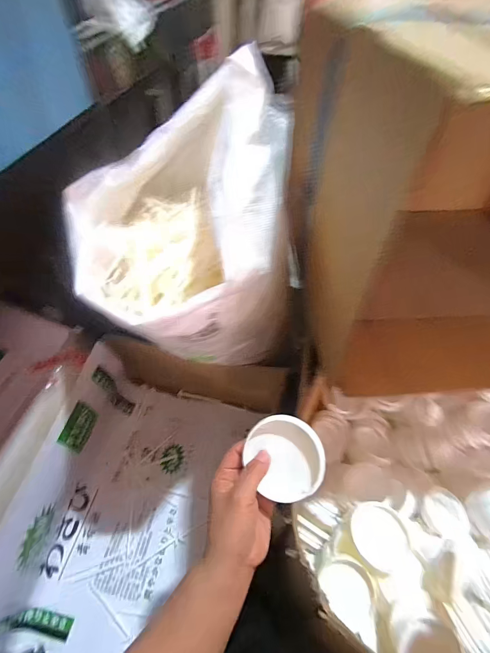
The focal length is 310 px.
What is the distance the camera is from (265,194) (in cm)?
42.1

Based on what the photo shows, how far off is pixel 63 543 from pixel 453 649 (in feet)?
2.271

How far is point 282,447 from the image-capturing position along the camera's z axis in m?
0.333

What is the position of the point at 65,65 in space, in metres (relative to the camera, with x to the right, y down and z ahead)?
(-0.210, -0.305, 0.367)

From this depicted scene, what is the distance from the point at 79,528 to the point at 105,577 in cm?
11.5

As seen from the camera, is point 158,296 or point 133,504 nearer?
point 158,296

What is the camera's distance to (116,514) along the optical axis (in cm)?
70.6

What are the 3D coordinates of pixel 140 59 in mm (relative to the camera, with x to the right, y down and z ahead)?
(-216, -550, 645)

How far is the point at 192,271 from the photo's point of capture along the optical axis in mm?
448

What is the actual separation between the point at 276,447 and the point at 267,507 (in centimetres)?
6.7

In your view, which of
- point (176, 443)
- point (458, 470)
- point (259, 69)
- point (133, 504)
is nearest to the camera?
point (259, 69)

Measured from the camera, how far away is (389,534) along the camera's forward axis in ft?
1.425

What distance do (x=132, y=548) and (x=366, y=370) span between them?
766mm

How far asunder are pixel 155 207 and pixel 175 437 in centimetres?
56.4

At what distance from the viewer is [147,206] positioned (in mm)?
511

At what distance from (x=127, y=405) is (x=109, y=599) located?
0.397m

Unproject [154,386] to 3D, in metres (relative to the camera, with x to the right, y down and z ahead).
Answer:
(-0.249, 0.164, 0.864)

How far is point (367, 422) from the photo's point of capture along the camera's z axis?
61.1 centimetres

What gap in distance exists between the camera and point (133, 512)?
0.711 m

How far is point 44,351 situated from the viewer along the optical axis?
0.617m

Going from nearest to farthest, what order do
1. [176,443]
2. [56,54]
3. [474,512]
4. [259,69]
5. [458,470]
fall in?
[56,54], [259,69], [474,512], [458,470], [176,443]

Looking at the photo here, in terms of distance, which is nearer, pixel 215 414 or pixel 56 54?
pixel 56 54
